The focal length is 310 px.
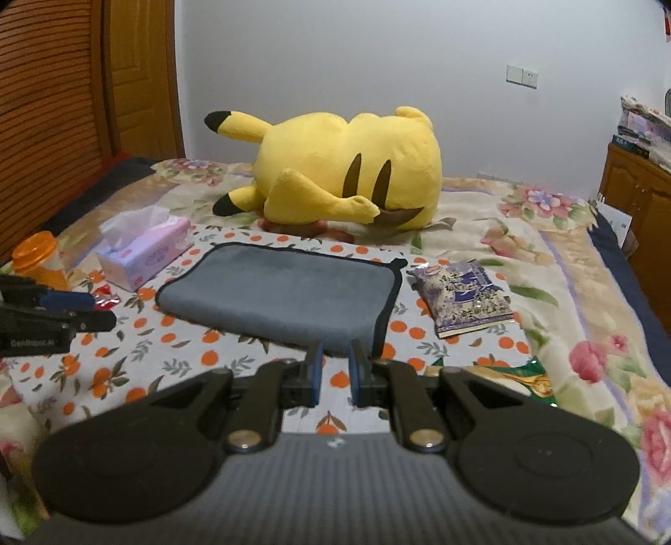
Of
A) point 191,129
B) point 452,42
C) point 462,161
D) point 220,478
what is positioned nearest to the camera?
point 220,478

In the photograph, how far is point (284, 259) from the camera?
1.561 feet

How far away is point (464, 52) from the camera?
1.14m

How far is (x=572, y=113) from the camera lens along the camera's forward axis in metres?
1.10

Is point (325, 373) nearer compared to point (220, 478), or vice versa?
point (220, 478)

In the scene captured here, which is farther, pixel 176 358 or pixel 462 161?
pixel 462 161

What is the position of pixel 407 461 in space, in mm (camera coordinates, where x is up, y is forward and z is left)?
(-35, 49, -13)

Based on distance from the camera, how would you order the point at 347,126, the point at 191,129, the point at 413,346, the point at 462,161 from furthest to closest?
1. the point at 191,129
2. the point at 462,161
3. the point at 347,126
4. the point at 413,346

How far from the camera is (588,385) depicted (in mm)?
291

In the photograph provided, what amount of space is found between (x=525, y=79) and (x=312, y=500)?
5.757 ft

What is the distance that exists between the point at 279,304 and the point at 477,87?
4.925 feet

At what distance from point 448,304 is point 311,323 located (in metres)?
0.17

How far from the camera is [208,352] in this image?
0.33 m

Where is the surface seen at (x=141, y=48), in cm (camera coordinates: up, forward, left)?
(128.8, 113.5, 111.1)

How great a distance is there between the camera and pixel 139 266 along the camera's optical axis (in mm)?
409

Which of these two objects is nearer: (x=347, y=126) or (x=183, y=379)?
(x=183, y=379)

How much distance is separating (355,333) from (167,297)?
0.817ft

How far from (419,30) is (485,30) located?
0.34 meters

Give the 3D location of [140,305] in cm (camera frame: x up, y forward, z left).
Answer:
(-4.4, 38.5, 28.6)

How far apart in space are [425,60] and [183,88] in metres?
1.49

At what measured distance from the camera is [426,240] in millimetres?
590

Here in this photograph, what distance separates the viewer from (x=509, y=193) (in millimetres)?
773

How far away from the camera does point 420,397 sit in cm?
7.4
